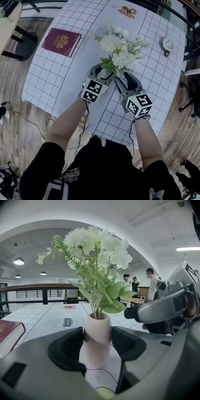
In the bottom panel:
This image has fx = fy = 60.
- Which is nearer to us in this shot, the surface at 55,324 or the pink vase at pixel 97,342?
- The pink vase at pixel 97,342
- I'm checking: the surface at 87,304 further than 110 cm from the camera? Yes or no?
- No
- From the camera, how far is the surface at 143,318 in centimetres?
- 6.6 cm
- Who's closer to the camera, the surface at 85,328 or the surface at 122,337?
- The surface at 122,337
